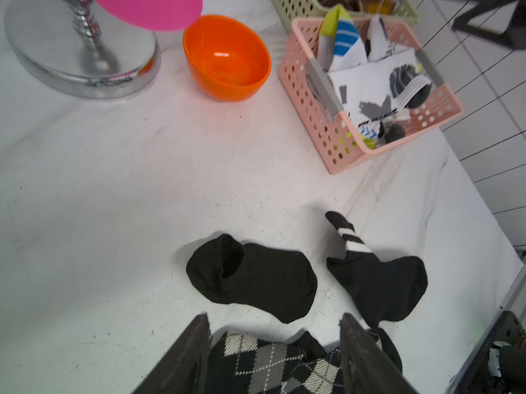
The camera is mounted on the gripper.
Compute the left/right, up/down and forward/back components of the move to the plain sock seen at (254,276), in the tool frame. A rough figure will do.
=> left by 12 mm / down by 93 mm / forward by 117 mm
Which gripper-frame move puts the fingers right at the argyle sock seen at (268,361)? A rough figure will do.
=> right by 2 mm / down by 138 mm / forward by 60 mm
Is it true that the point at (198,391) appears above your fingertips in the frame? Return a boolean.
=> false
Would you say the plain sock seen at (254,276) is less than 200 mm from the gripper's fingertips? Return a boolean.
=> true
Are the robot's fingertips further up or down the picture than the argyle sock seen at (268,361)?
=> up
